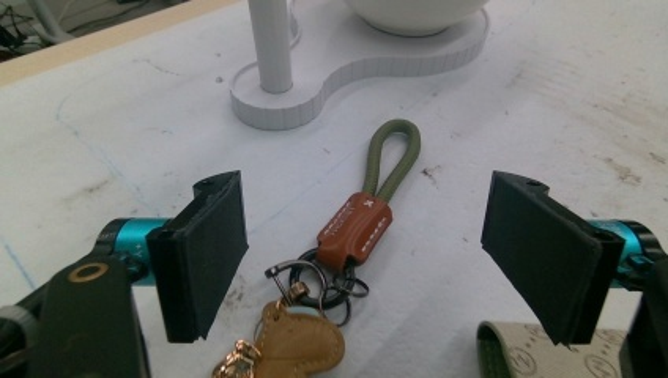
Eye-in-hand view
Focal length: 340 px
(1) Distance from camera to the key strap at (371,196): does it exceed 200 millimeters? True or false?
Solution: False
(2) What's the 3D distance the surface at (512,148) to the surface at (298,205)?
Solution: Straight line: 134 millimeters.
(3) Range to the surface at (298,205)?
Solution: That's 174 millimeters.
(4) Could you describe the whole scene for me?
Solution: A keychain with a green cord loop, a brown leather piece and a tan charm lies on a scuffed white surface between two black gripper fingers. Behind it is a white stand with a curved base, a post and a rounded white object resting on it. Part of a patterned beige item shows at the bottom right.
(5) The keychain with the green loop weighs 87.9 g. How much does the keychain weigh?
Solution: 87.9 g
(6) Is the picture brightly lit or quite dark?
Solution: Fairly bright, with soft lighting
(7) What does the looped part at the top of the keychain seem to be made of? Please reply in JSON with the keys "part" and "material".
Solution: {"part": "keychain loop", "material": "braided cord"}
